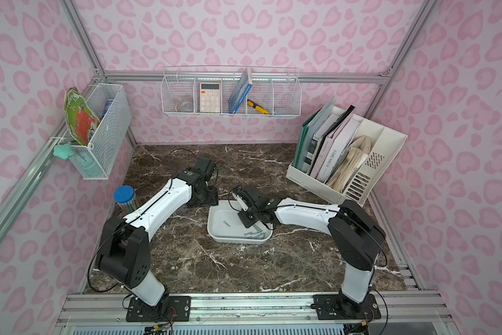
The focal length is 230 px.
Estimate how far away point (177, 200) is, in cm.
56.9
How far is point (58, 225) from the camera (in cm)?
75.1
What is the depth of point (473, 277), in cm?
67.4
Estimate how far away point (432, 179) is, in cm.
80.2
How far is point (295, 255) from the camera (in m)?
0.86
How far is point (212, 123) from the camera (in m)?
1.19
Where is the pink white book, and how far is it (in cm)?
(340, 136), 88.9 cm
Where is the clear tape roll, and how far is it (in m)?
(183, 106), 0.956 m
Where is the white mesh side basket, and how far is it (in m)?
(96, 159), 0.743 m
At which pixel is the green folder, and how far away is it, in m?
(308, 128), 0.845 m
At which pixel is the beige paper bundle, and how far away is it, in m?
(357, 154), 0.882 m
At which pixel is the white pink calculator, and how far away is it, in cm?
(210, 92), 96.6 cm
